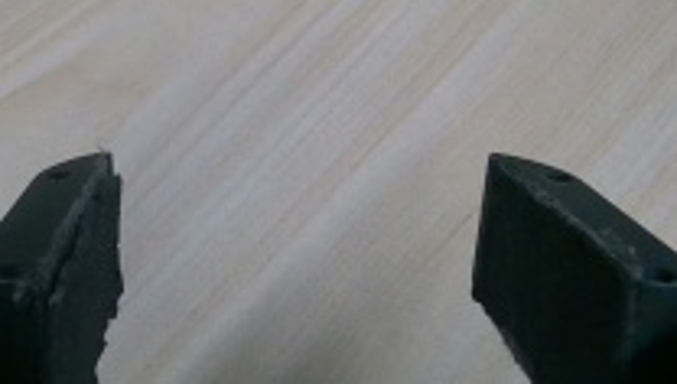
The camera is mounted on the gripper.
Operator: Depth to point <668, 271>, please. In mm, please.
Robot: 78 mm
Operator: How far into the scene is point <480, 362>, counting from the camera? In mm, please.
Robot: 146 mm
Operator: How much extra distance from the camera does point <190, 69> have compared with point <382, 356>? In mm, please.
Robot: 22 mm
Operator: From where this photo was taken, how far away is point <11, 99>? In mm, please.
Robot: 157 mm
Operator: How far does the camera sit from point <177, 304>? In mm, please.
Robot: 142 mm
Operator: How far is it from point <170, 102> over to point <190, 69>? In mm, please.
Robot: 10 mm
